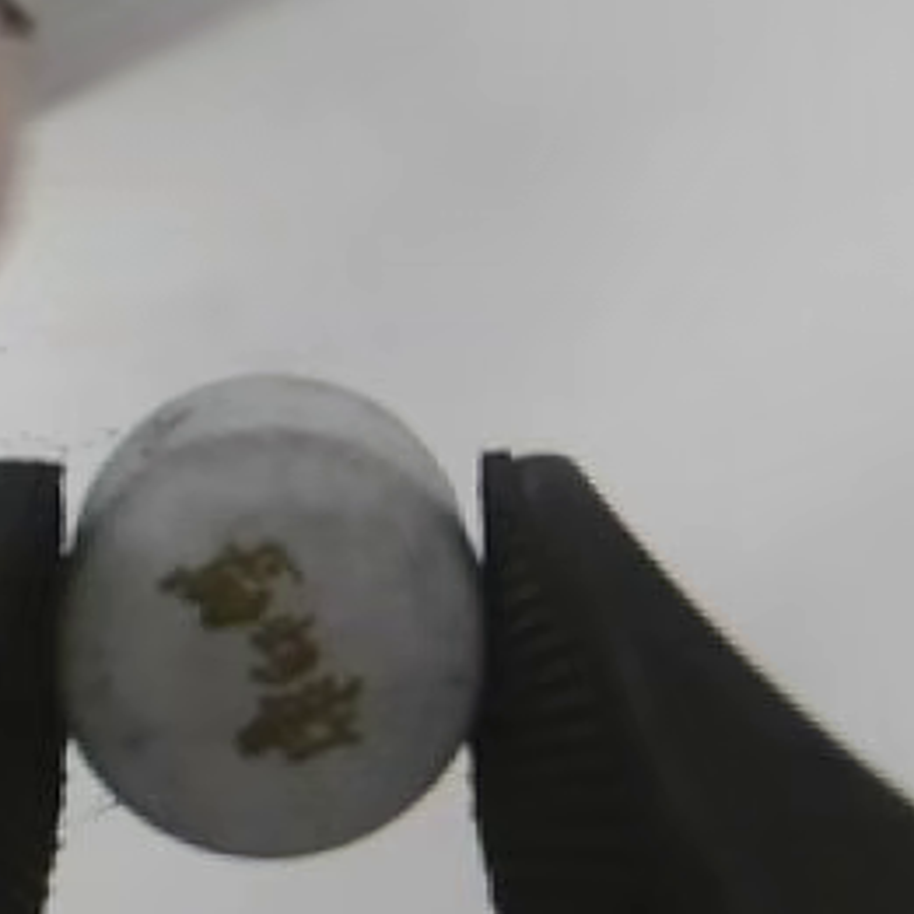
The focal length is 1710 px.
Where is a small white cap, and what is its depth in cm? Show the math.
Location: (271, 614)
Edges: (271, 376), (271, 859)
Apparent span = 859 - 376 = 483 px
Actual span: about 3.2 cm
Depth = focal length * actual span / apparent span = 1710 * 3.2 / 483 = 11.3 cm
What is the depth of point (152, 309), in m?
0.363
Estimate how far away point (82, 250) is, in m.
0.358
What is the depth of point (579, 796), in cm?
8.6
